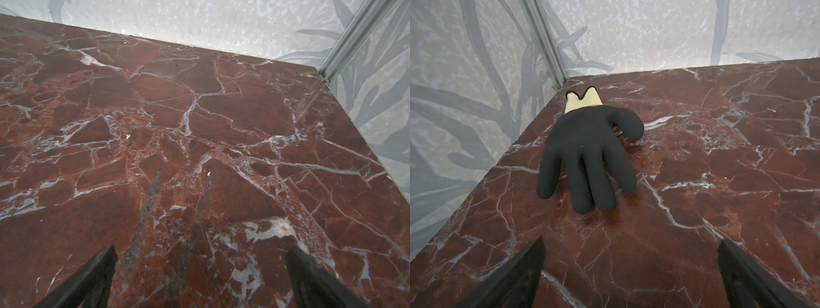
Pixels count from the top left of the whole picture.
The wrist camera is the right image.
### The black glove near (586,154) — how far ahead of the fingertips along the approach axis? (Unit: cm)
13 centimeters

### The black glove near (586,154), relative to the gripper: left side or right side?
left

